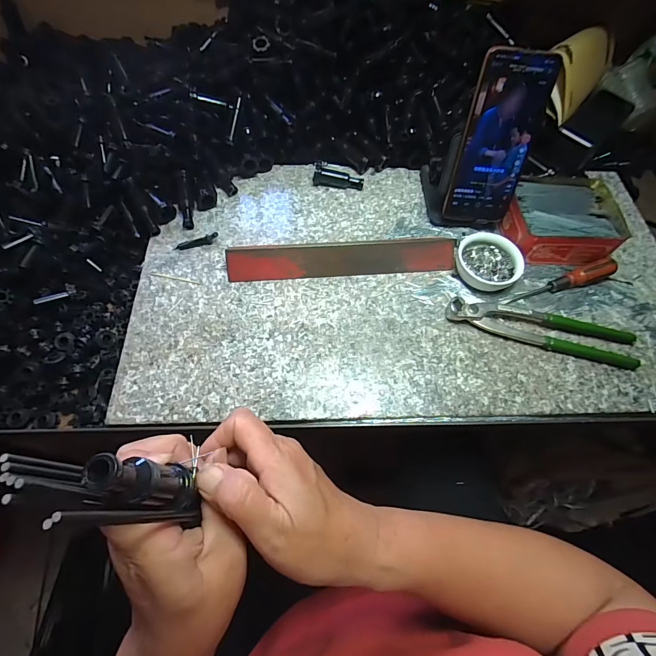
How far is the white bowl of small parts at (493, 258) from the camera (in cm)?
42.0
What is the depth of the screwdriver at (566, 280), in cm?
41.8
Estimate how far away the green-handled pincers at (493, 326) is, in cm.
39.1
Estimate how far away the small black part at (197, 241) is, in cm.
42.7
